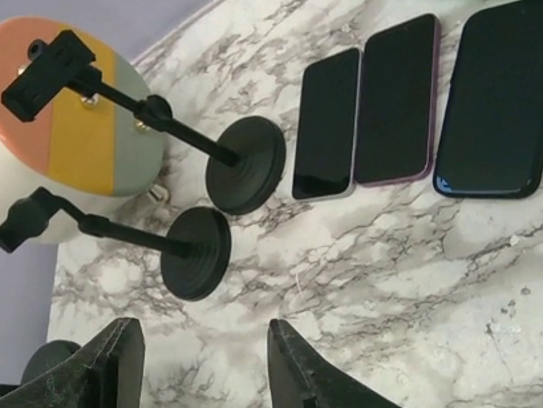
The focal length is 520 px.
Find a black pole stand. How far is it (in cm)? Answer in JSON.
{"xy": [247, 161], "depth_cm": 56.0}
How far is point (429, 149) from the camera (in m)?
0.418
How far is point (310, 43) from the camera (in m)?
0.553
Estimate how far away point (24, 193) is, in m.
0.582
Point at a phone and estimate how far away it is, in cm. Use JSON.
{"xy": [498, 121], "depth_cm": 37.8}
